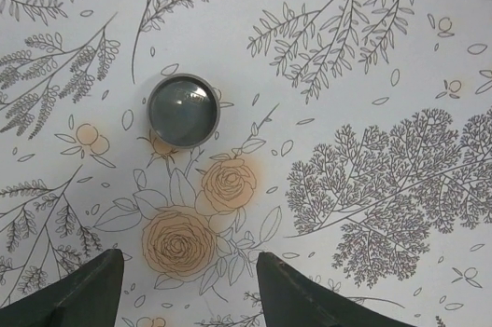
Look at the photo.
To grasp the dark cylinder, what opening width is needed, in millimeters? -> Around 32 mm, I'd say.
Estimate depth: the dark cylinder. (in millimeters) -> Close to 165 mm.
